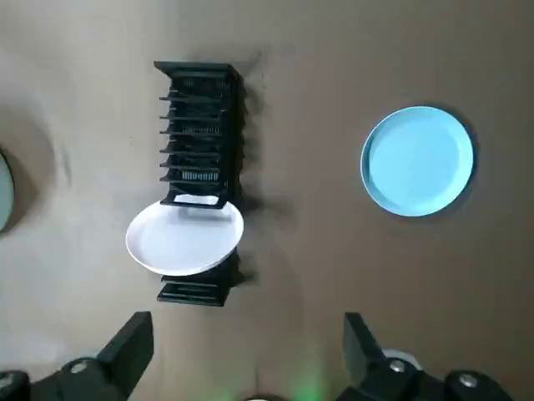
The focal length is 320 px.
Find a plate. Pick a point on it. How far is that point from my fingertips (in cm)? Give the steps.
Where the fingertips would meet: at (250, 315), depth ≈ 15.6 cm
Plate: at (415, 164), depth ≈ 55.7 cm
Ahead = object depth - fingertip depth = 55.7 - 15.6 = 40.1 cm
Right of the fingertips ≈ 26.5 cm
Down from the fingertips ≈ -11.9 cm
Distance = sqrt(ahead^2 + right^2 + down^2) = sqrt(40.1^2 + 26.5^2 + (-11.9)^2) = 49.5 cm
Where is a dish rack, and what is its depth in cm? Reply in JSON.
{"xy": [204, 116], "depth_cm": 53.8}
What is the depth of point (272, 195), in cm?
59.2
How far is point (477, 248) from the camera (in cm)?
58.0
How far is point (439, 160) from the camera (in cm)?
55.3
